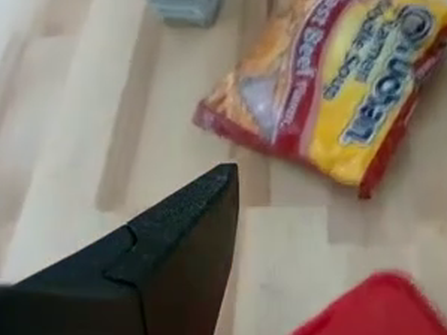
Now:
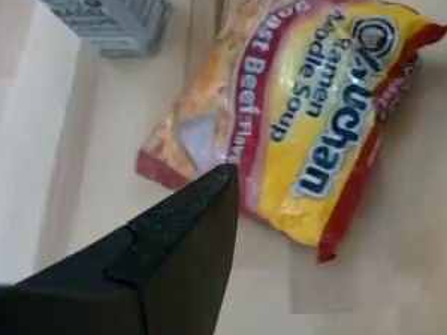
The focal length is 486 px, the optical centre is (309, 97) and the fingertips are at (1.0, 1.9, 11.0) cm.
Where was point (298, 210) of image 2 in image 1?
[345, 153]
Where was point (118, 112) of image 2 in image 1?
[176, 74]
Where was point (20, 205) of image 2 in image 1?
[85, 145]
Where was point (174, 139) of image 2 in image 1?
[235, 93]
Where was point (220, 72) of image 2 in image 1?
[281, 41]
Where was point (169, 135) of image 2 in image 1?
[231, 89]
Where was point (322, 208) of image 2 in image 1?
[365, 154]
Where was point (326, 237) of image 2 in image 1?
[367, 178]
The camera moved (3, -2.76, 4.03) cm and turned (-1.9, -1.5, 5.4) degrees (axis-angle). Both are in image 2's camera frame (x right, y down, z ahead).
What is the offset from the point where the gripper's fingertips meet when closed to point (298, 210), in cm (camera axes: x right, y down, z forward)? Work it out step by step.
Match in image 1: (345, 153)
Lens distortion: small
Without the rotation = (345, 153) rotated by (1.9, 1.5, -5.4) degrees = (362, 133)
Parallax in y = 133 − 210 = -77 px
Pixels from centre = 133 − 97 = 36 px
Depth = (focal length × move down − pixels from centre × move ahead) / parallax = (486 × (-2.76) − 36 × 4.03) / (-77) = (-1341.36 − 145.08) / (-77) = -1486.44 / (-77) = 19.3 cm
Right of the camera = (x − centre x) × depth / focal length = (298 − 309) × 19.3 / 486 = -0.4 cm
Down from the camera = (y − centre y) × depth / focal length = (210 − 97) × 19.3 / 486 = 4.5 cm
From the fingertips = (right, down, depth) − fingertips = (-0.4, 4.5, 19.3) − (1.0, 1.9, 11.0) = (-1.4, 2.6, 8.3) cm
Is that point where the fingertips would close? no
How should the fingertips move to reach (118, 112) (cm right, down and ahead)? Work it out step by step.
Match in image 1: (176, 74)
Lens distortion: small
Without the rotation = (176, 74) rotated by (1.9, 1.5, -5.4) degrees = (187, 70)
Parallax in x = 187 − 118 = 69 px
Pixels from centre = 187 − 309 = -122 px
Depth = (focal length × move right − pixels from centre × move ahead) / parallax = (486 × 3 − (-122) × 4.03) / 69 = (1458 − (-491.66)) / 69 = 1949.66 / 69 = 28.3 cm
Right of the camera = (x − centre x) × depth / focal length = (118 − 309) × 28.3 / 486 = -11.1 cm
Down from the camera = (y − centre y) × depth / focal length = (112 − 97) × 28.3 / 486 = 0.9 cm
From the fingertips = (right, down, depth) − fingertips = (-11.1, 0.9, 28.3) − (1.0, 1.9, 11.0) = (-12.1, -1.0, 17.3) cm
Is that point where the fingertips would close? no
